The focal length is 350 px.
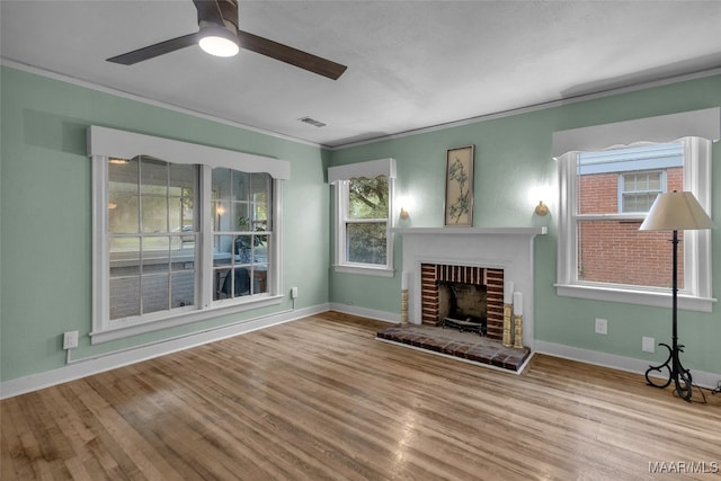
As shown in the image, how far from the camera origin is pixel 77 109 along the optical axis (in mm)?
3016

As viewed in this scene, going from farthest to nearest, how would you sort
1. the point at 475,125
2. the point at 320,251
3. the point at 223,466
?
the point at 320,251, the point at 475,125, the point at 223,466

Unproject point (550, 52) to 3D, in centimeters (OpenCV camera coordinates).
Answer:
(138, -136, 252)

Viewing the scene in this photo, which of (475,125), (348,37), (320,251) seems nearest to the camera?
(348,37)

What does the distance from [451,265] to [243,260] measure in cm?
260

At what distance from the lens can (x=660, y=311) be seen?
3.03m

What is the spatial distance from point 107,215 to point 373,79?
2.70m

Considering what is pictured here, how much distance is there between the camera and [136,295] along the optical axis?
351cm

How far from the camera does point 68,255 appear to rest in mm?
2990

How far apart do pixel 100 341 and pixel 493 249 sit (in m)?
3.99

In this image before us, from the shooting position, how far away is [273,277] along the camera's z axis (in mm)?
4715

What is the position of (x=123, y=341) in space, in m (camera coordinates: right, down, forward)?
(-2.26, 0.97, 3.32)

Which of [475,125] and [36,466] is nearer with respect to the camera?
[36,466]

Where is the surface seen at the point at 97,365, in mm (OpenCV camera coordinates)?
(-2376, 1130, 3141)

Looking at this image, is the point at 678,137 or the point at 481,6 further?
the point at 678,137

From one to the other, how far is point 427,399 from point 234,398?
4.87ft

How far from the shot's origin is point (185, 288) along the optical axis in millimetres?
3900

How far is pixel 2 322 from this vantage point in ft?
8.82

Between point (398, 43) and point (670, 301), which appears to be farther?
point (670, 301)

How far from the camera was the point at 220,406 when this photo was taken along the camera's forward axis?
8.41 ft

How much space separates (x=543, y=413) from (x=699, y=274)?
1.82 m

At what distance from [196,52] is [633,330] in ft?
14.2

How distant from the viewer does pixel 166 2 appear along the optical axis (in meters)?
1.98
